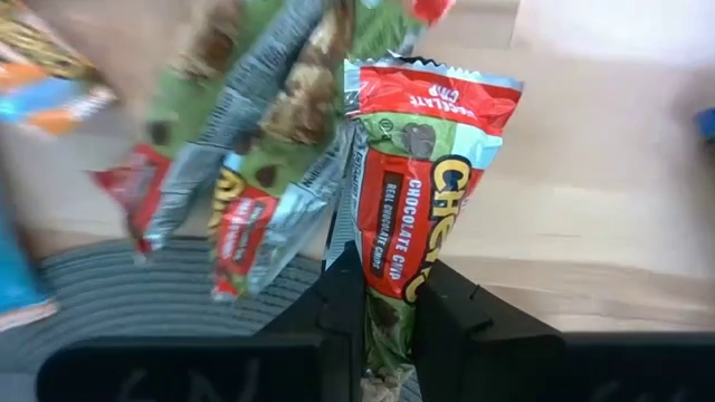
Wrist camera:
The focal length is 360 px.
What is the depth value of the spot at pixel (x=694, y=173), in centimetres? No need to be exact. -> 12 cm.
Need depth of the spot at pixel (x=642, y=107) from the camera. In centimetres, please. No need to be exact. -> 12 cm.
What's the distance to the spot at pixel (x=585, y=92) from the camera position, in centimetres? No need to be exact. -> 12 cm.
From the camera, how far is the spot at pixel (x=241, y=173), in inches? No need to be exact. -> 5 in.
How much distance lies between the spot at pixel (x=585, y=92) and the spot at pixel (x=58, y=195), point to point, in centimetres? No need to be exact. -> 21 cm.
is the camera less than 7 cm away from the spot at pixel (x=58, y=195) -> No.
